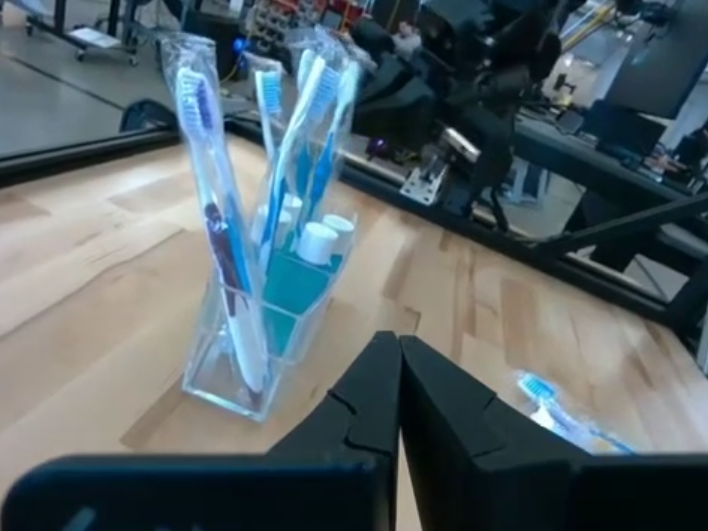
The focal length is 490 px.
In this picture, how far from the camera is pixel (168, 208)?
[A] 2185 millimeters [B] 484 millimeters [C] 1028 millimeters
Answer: B
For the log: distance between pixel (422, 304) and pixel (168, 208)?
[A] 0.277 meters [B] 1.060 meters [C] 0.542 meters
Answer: A
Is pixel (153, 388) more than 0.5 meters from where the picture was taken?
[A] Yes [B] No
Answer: B
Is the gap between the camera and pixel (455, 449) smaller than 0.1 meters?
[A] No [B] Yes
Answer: B
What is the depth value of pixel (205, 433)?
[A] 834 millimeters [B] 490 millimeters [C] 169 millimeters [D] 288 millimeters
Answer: D
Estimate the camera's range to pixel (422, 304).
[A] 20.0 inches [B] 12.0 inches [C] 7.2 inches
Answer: A
